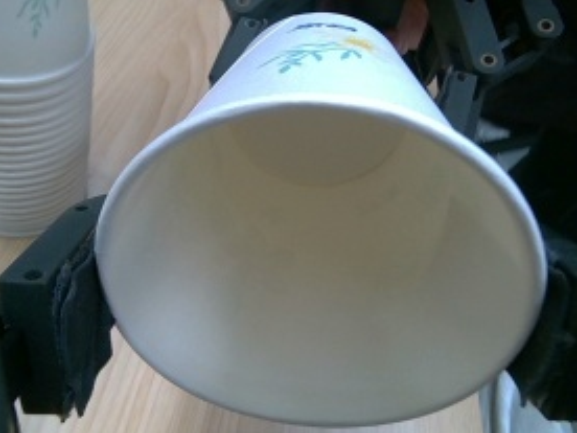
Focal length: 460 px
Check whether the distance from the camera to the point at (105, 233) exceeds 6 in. nope
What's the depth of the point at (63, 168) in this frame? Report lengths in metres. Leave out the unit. 0.21
